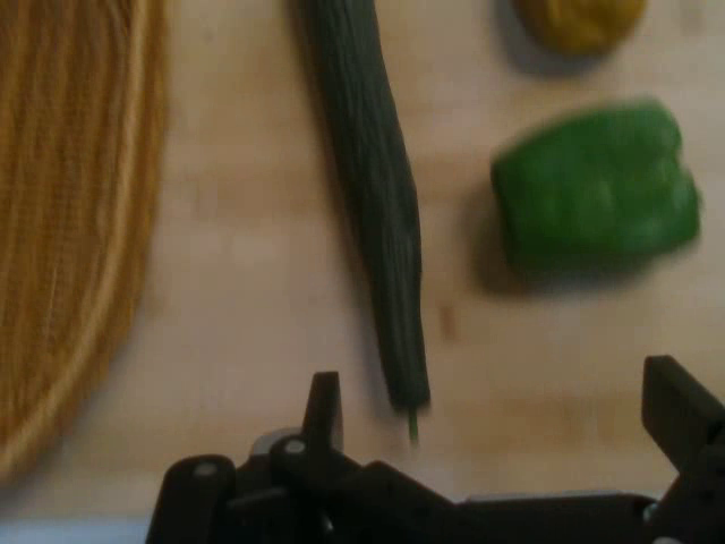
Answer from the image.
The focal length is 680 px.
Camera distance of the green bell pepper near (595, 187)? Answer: about 28.4 cm
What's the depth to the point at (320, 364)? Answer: about 33.6 cm
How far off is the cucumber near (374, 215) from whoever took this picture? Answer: about 31.9 cm
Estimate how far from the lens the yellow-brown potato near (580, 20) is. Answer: about 32.3 cm
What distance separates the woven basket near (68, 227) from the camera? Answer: about 34.7 cm
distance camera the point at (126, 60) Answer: about 35.9 cm
